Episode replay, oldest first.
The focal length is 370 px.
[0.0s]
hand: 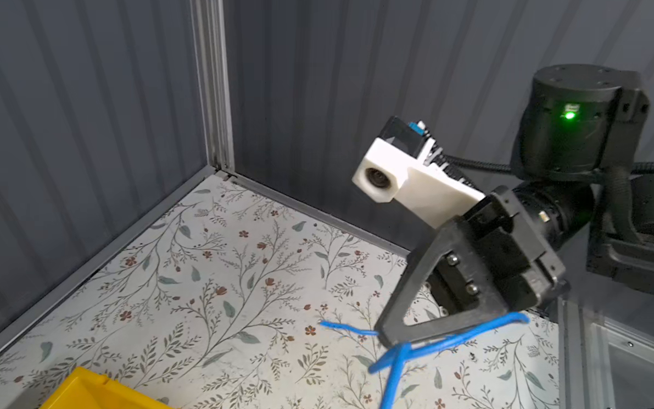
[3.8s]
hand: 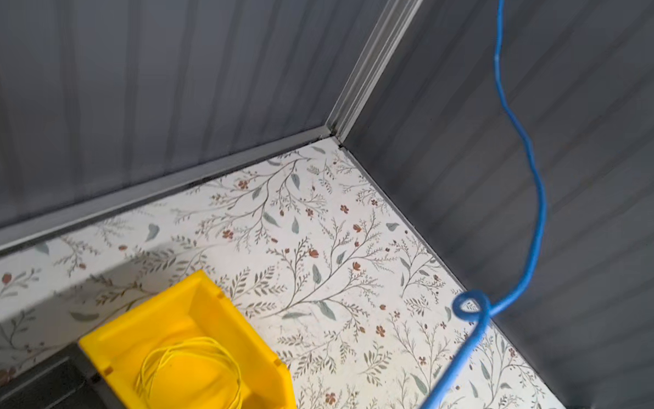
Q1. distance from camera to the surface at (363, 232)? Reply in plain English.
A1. The surface at (363, 232) has a depth from the camera of 64.2 cm.

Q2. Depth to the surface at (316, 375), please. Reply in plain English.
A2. The range from the camera to the surface at (316, 375) is 45.7 cm.

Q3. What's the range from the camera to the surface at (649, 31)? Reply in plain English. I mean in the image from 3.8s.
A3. From where the picture was taken, the surface at (649, 31) is about 45.2 cm away.

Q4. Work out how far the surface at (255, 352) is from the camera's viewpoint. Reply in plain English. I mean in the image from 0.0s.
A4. The z-distance from the camera to the surface at (255, 352) is 50.9 cm.

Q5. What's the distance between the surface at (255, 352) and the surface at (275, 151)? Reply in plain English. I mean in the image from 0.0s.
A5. Going straight from the surface at (255, 352) to the surface at (275, 151) covers 39.0 cm.

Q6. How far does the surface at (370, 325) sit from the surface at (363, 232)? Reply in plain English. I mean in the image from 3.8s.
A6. In the real scene, the surface at (363, 232) and the surface at (370, 325) are separated by 16.4 cm, point to point.

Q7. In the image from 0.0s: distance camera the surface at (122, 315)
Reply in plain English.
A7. The surface at (122, 315) is at a depth of 52.9 cm.

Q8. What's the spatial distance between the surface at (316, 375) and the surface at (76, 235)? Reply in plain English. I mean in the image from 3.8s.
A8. The Euclidean distance from the surface at (316, 375) to the surface at (76, 235) measures 31.7 cm.

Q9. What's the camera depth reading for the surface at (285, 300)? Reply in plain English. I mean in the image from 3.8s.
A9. In camera coordinates, the surface at (285, 300) has a depth of 50.2 cm.

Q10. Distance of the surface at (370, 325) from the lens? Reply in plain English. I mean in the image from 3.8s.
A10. Judging by eye, the surface at (370, 325) is 53.3 cm from the camera.

